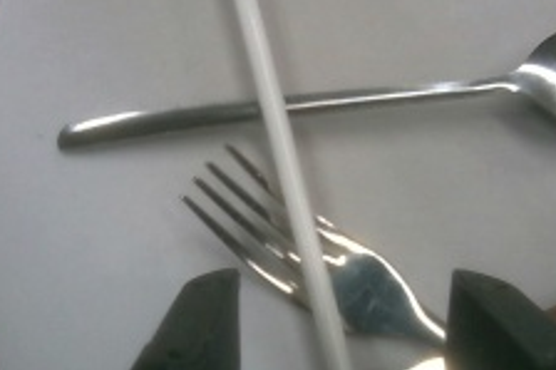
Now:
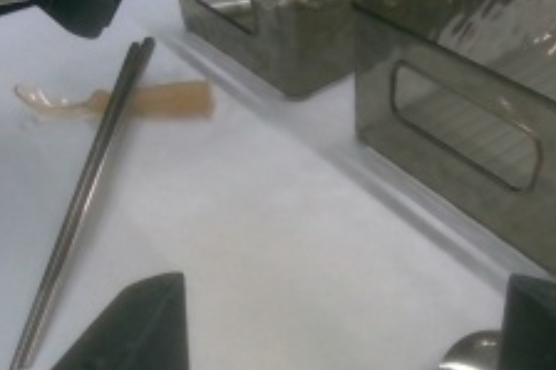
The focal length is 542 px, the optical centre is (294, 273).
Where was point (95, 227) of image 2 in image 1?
out of view
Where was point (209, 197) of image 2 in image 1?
out of view
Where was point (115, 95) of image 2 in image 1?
out of view
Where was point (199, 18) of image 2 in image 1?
out of view
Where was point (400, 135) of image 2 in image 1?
out of view
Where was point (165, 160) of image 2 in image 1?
out of view
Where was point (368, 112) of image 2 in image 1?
out of view
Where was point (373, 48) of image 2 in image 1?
out of view
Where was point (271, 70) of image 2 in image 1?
out of view
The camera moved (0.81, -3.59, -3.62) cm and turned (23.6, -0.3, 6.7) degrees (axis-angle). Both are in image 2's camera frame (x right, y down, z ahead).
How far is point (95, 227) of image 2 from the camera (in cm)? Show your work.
Same point in image 1: out of view, so can't triangulate
Estimated depth ≈ 28.0 cm
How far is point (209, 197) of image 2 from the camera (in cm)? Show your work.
Same point in image 1: out of view, so can't triangulate
Estimated depth ≈ 28.8 cm
